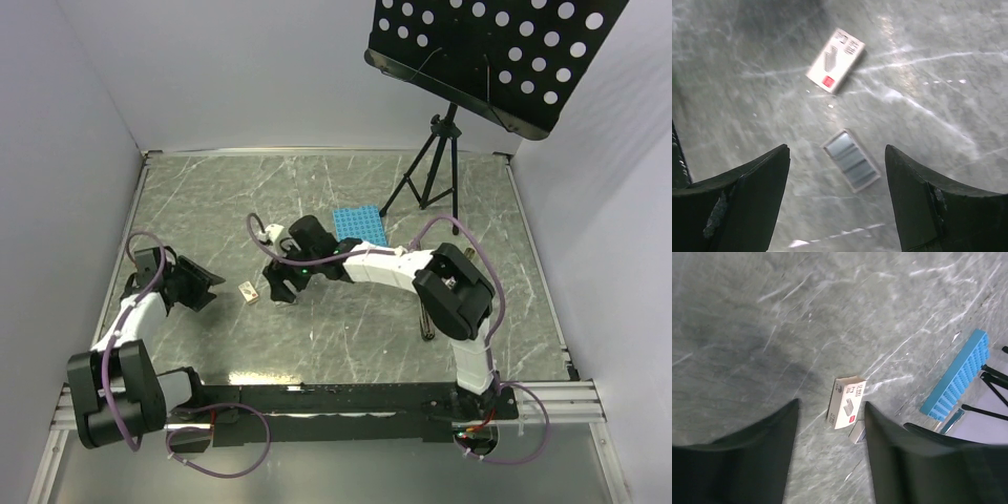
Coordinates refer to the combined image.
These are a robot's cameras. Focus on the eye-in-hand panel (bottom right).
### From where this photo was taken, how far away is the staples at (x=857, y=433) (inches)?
Approx. 11 in.

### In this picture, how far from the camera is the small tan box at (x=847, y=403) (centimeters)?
Approx. 21 cm.

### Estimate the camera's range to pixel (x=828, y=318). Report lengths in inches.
Approx. 7 in.

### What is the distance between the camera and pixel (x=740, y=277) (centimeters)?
Approx. 11 cm.

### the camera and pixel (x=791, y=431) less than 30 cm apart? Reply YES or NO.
YES.

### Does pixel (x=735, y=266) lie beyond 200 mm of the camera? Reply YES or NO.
NO.

